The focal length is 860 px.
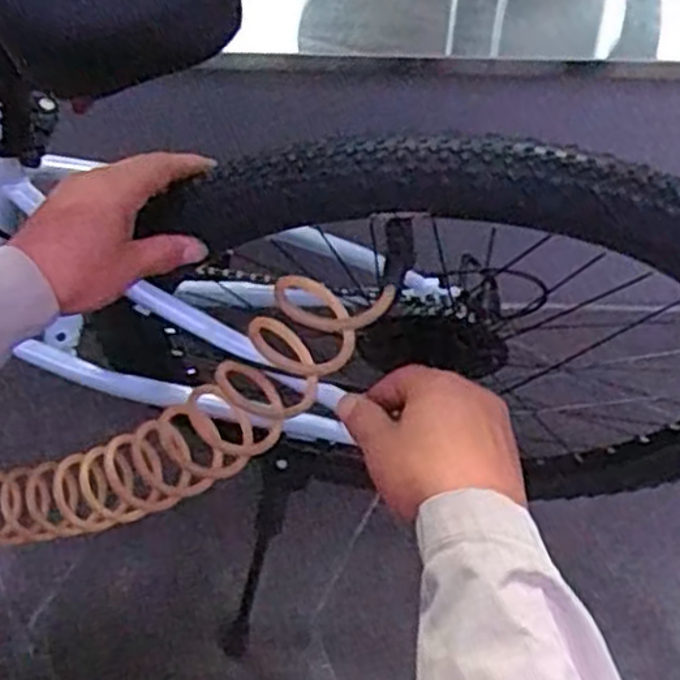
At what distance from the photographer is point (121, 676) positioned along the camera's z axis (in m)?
0.906

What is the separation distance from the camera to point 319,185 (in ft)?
1.737

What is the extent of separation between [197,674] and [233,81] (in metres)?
0.609

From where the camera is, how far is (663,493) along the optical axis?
40.64 inches

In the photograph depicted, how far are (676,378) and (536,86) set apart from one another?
0.324 meters

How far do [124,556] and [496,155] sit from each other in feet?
2.160

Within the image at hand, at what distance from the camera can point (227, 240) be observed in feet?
1.959

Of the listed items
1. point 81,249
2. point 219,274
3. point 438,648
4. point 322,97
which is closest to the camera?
point 438,648

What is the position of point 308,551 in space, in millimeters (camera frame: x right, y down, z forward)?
(-37, 236, 986)

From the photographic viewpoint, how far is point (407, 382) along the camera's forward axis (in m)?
0.534

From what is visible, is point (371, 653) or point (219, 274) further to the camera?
point (371, 653)

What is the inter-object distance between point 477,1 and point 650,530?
620mm

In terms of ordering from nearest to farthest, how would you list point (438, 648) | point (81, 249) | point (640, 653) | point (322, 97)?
point (438, 648) < point (81, 249) < point (322, 97) < point (640, 653)

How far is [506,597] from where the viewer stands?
0.402m

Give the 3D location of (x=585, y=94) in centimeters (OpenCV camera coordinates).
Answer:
(24.6, -24.8, 87.4)

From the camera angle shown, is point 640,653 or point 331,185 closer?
point 331,185

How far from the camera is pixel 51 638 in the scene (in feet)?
2.992

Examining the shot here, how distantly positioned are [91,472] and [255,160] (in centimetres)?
35.4

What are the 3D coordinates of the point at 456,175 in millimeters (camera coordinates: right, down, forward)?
(68, -98, 511)

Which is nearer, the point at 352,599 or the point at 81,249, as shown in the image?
the point at 81,249

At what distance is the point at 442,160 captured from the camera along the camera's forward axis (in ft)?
1.676

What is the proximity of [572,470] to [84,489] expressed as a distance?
489mm

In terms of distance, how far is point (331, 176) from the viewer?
1.716 ft
